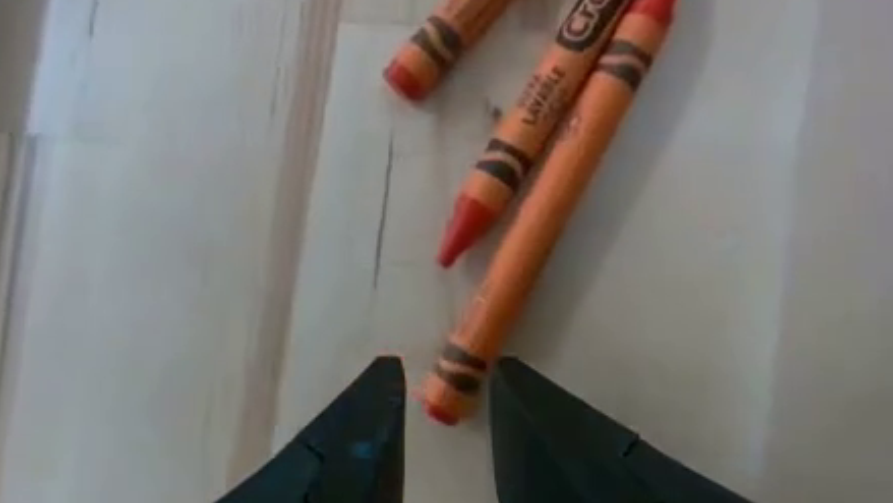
Prompt: Which way and how far, horizontally and vertically, to line the fingers up with the orange crayon located at x=462, y=17?
Response: right: 0.1 inches, up: 2.3 inches

Prompt: Given the gripper's current pointing direction, how far ahead of the fingertips is the orange crayon located at x=462, y=17?
Response: 1.3 inches

